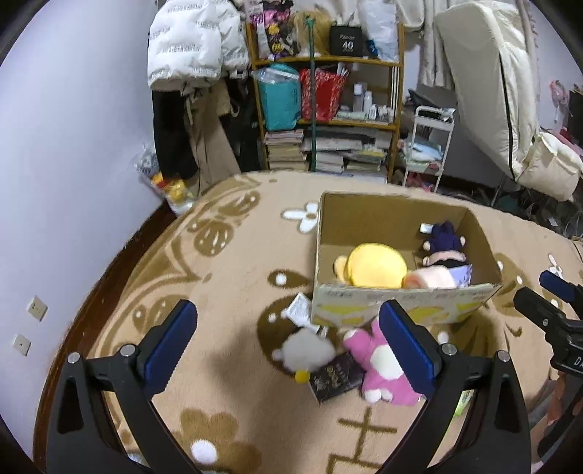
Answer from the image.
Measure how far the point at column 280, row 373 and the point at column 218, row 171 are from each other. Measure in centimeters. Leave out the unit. 106.9
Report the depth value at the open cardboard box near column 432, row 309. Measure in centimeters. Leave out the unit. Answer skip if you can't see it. 21.3
